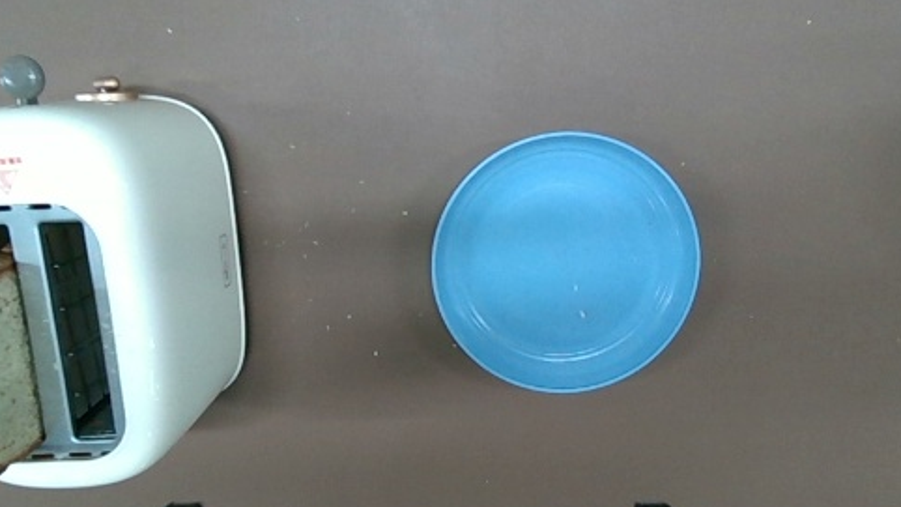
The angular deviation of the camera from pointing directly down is 13 degrees.
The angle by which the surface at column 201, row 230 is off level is 90 degrees.
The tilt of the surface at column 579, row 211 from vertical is 87 degrees.
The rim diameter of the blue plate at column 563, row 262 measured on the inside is 19 cm.
